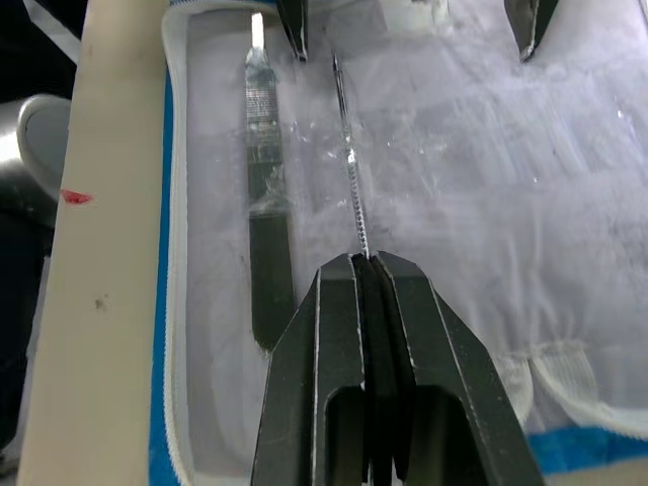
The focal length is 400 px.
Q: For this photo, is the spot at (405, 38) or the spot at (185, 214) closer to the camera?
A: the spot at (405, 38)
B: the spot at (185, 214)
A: B
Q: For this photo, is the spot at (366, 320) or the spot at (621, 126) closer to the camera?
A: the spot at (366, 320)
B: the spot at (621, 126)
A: A
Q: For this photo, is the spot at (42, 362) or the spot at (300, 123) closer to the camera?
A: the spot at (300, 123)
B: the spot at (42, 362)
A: B
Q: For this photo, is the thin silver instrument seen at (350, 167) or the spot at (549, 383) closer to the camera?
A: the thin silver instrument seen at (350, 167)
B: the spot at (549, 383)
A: B
